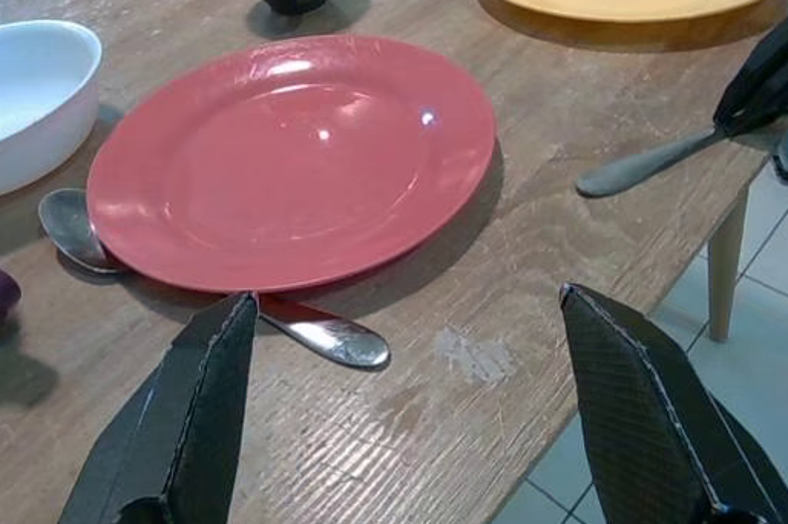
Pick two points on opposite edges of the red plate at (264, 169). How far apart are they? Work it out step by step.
Real size ~ 20.7 cm
Opposite edges: (89, 205), (493, 124)
Apparent size = sqrt((493 - 89)**2 + (205 - 124)**2) = 412 px
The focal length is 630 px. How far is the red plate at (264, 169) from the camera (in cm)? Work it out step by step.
Distance = focal length * real size / apparent size = 630 * 20.7 / 412 = 31.7 cm
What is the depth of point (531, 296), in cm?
25.1
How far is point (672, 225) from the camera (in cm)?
27.2
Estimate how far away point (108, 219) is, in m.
0.31
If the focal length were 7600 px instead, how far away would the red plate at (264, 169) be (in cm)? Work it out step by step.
Distance = focal length * real size / apparent size = 7600 * 20.7 / 412 = 381.8 cm
